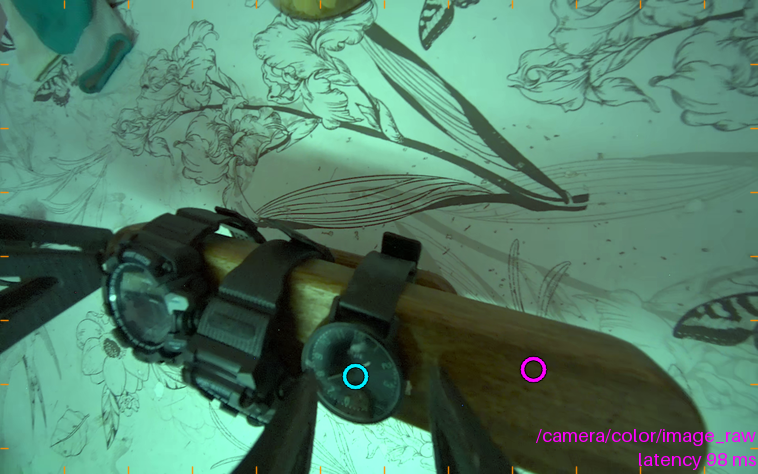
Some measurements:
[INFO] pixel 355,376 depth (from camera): 4 in
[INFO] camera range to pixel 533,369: 3 in
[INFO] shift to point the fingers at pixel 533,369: 2 in to the right and 0 in up
